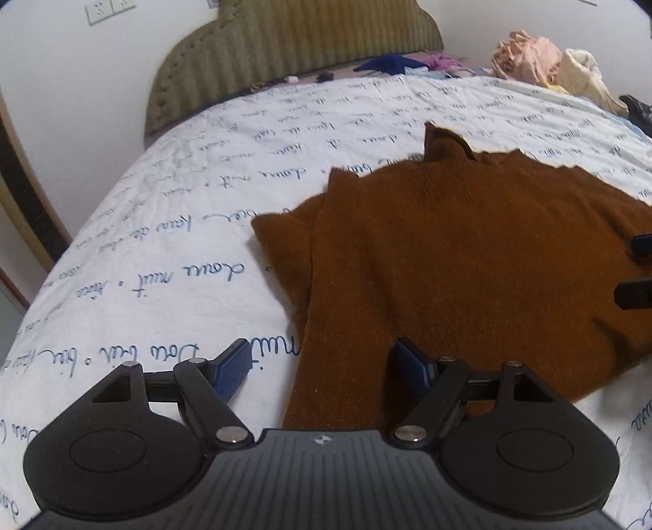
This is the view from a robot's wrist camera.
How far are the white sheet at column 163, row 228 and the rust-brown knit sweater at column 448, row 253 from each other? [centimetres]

approximately 24.6cm

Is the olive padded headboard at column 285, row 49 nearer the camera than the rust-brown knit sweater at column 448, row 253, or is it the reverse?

the rust-brown knit sweater

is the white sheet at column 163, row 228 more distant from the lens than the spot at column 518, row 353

yes

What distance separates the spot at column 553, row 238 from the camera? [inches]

approximately 7.6in

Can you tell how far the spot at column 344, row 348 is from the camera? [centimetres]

approximately 15.4cm

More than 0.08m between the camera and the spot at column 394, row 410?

yes

